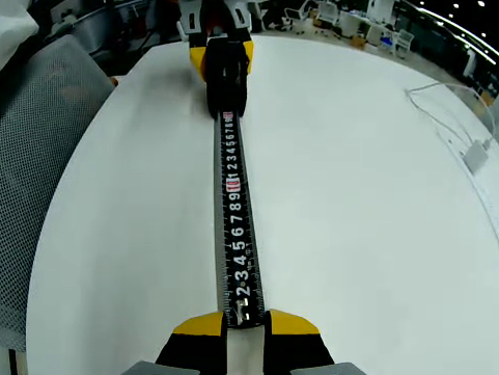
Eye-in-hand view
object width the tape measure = 27 mm
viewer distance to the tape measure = 120 mm
